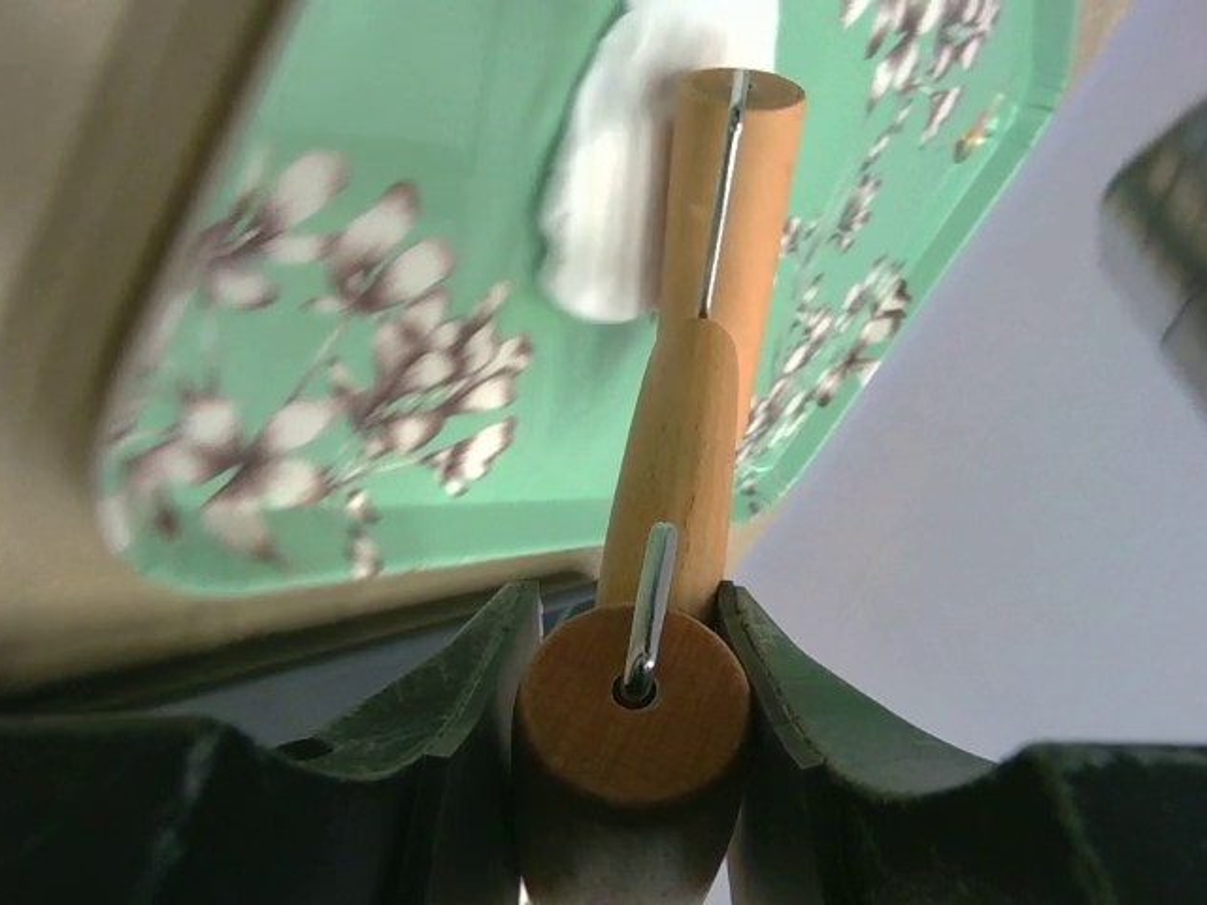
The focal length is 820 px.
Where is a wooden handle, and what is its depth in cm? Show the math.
Location: (674, 481)
Opposite edges: (625, 458), (733, 475)
Size in the image = √((733 - 625)² + (475 - 458)²) = 109 px
Actual size ≈ 2.3 cm
Distance from the camera = focal length · actual size / size in the image = 820 · 2.3 / 109 = 17.3 cm
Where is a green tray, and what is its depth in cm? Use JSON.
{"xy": [370, 413], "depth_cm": 20.1}
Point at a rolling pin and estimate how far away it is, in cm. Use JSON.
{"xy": [630, 715], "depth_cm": 9.2}
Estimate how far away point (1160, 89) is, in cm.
55.6
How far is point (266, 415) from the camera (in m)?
0.175
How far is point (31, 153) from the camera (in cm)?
11.3
